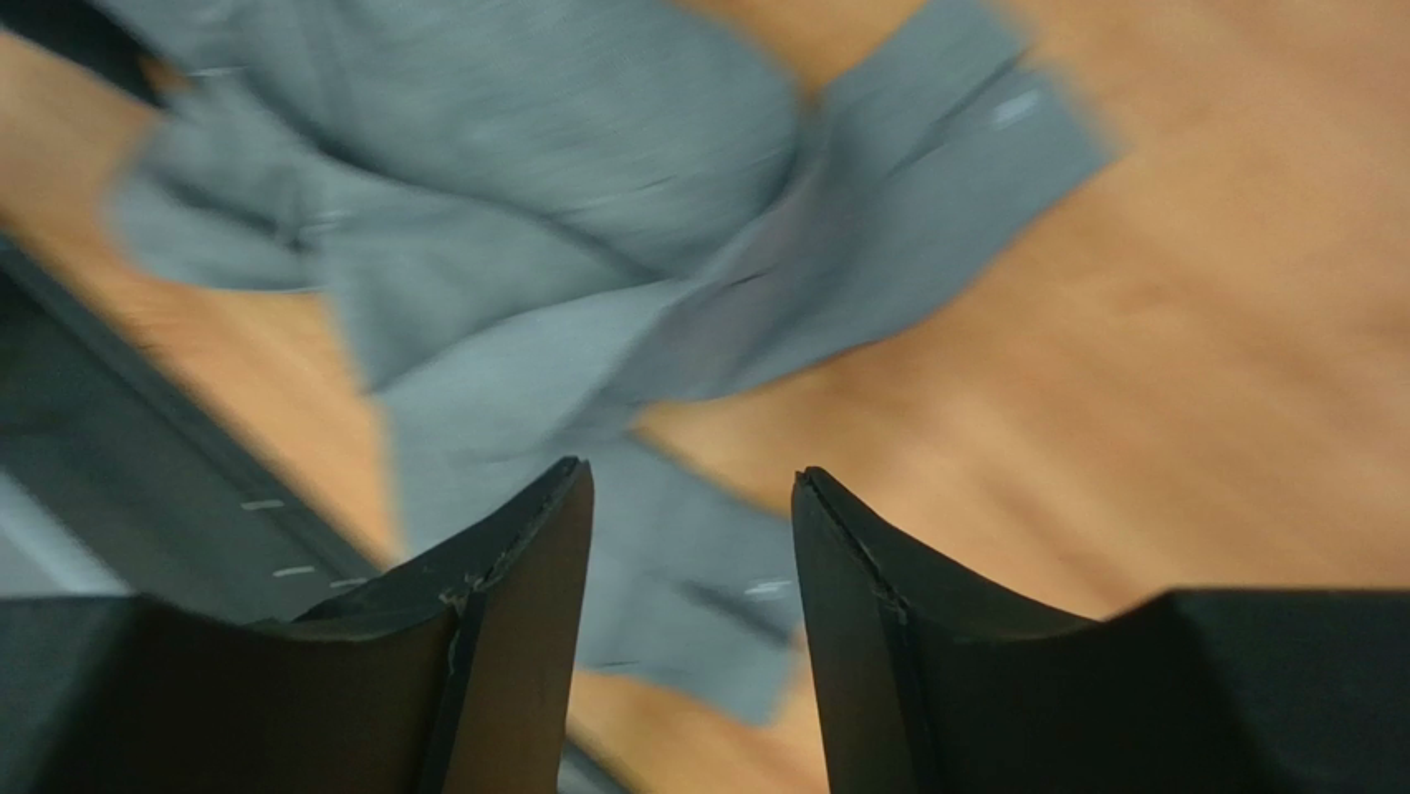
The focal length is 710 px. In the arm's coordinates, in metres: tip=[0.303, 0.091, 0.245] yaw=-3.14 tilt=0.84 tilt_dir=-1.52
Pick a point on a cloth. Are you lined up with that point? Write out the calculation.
Cloth: pixel (594, 239)
Spot straight below the gripper: (720, 407)
Offset right in the picture: about -0.056 m
Offset up in the picture: about 0.080 m
Picture right, in the arm's axes = (cos(yaw), sin(yaw)) = (cos(-3.14), sin(-3.14)) = (-1.000, -0.002)
Picture up, in the arm's axes = (-sin(yaw), cos(yaw)) = (0.002, -1.000)
Move = offset right * picture right + offset up * picture up = -0.056 * (-1.000, -0.002) + 0.080 * (0.002, -1.000) = (0.056, -0.080) m
New position = tip + move = (0.303, 0.091) + (0.056, -0.080) = (0.359, 0.011) m
Length of the move = sqrt(0.056^2 + (-0.080)^2) = 0.098 m
Lined up (within 0.02 m)? 0.098 >= 0.02, so no
